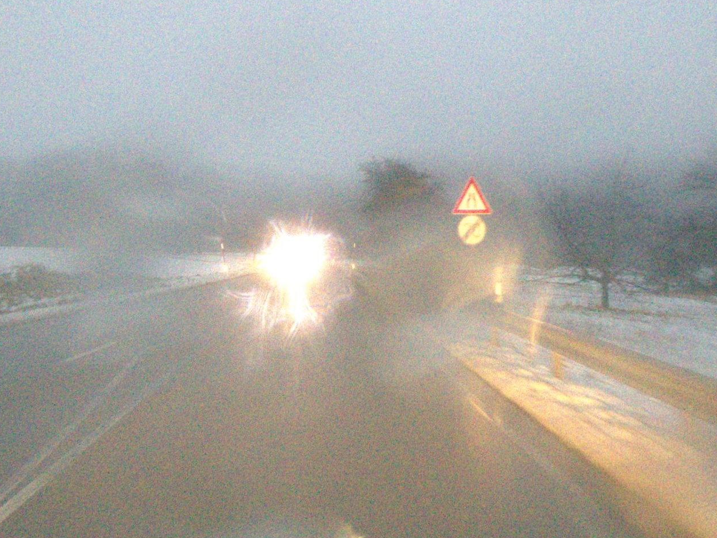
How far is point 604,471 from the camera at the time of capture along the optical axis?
6.61 m

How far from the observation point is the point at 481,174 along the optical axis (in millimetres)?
18762

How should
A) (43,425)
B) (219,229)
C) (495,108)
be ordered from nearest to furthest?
(43,425), (495,108), (219,229)

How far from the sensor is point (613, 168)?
45774 mm

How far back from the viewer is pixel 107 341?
14.9m

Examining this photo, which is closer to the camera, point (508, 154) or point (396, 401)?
point (396, 401)

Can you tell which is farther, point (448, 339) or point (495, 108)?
point (495, 108)

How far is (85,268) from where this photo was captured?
4247 centimetres

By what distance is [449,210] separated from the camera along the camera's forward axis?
18.9 m

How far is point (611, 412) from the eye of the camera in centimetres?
832

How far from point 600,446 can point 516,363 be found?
4.52m

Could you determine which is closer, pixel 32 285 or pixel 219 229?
pixel 32 285

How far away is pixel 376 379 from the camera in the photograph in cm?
1039

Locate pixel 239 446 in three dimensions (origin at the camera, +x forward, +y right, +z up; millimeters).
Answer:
(7185, -921, -1312)

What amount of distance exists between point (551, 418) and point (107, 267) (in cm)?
4052

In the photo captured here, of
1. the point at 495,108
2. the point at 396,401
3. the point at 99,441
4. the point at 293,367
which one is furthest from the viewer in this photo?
the point at 495,108

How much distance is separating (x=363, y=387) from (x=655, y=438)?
3.86 metres

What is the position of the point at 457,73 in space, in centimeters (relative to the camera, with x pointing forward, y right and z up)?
(1854, 199, 376)

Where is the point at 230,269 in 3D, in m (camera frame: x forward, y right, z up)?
(65.36, -9.10, 0.01)

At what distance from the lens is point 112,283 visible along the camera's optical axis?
4416cm

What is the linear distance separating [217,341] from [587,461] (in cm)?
897

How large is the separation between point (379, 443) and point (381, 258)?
11.8 metres

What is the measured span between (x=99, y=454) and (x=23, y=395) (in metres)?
3.14
